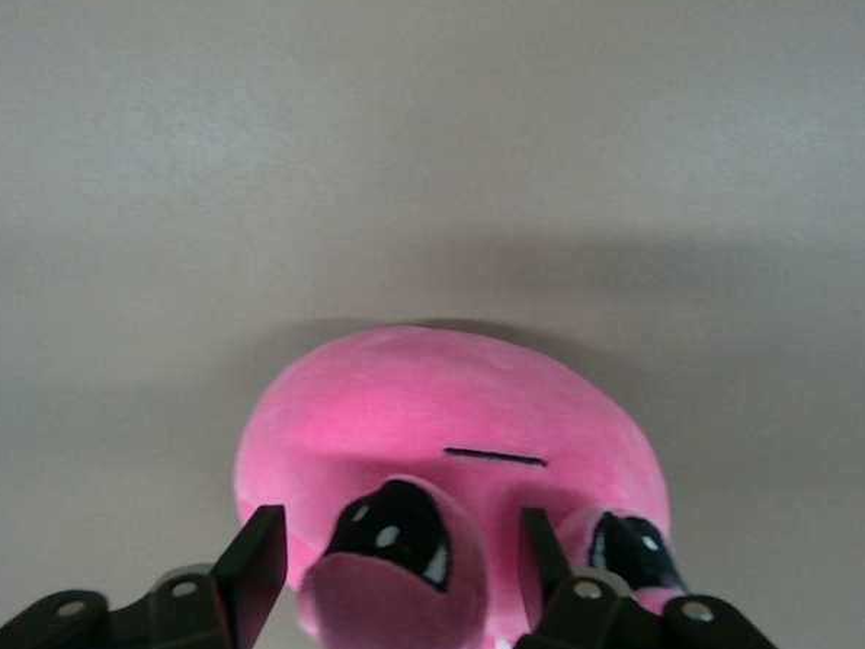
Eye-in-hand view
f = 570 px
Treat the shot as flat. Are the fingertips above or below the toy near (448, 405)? below
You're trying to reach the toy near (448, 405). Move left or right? right
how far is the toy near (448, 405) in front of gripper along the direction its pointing 0.029 m
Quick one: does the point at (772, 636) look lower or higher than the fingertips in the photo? lower
